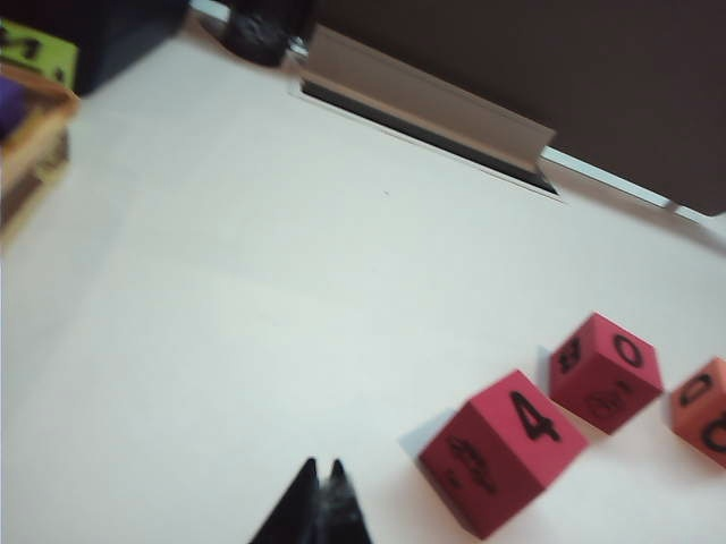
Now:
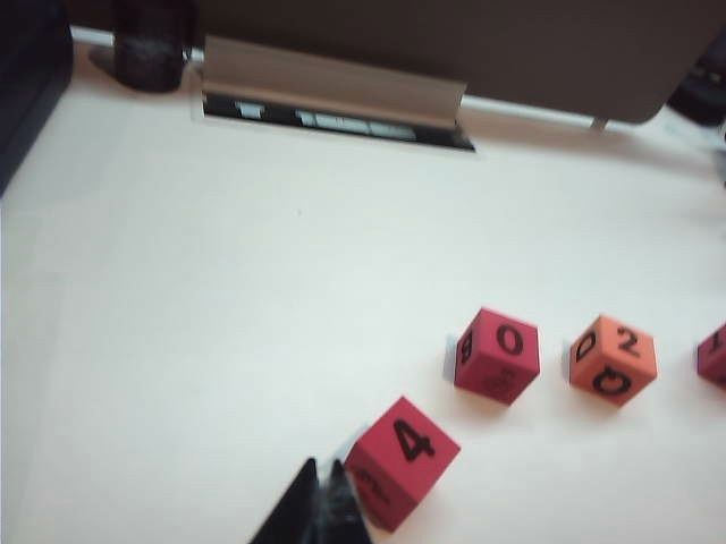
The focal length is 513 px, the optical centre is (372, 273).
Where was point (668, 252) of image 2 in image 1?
out of view
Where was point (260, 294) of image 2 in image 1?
[344, 251]
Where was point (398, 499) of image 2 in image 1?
[514, 483]
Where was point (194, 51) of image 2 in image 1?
[297, 44]
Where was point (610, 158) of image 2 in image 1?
[685, 238]
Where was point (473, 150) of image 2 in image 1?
[556, 194]
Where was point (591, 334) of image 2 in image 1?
[703, 378]
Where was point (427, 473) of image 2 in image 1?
[553, 458]
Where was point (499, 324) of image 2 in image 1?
[615, 333]
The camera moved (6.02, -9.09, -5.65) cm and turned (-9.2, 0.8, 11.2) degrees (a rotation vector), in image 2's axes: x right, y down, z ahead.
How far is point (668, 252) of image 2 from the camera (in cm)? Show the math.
Same point in image 1: out of view, so can't triangulate
Depth by eye: about 69.7 cm
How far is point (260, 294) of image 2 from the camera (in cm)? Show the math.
Same point in image 1: (344, 251)
Lens distortion: small
Without the rotation = (344, 251) rotated by (9.2, -0.8, -11.2) degrees = (324, 174)
Shift in y = 174 - 294 = -120 px
Pixels from centre = 174 - 273 = -99 px
Depth = (focal length * move down - pixels from centre * move ahead) / shift = (513 * (-9.09) - (-99) * (-5.65)) / (-120) = (-4663.17 - 559.35) / (-120) = -5222.52 / (-120) = 43.5 cm
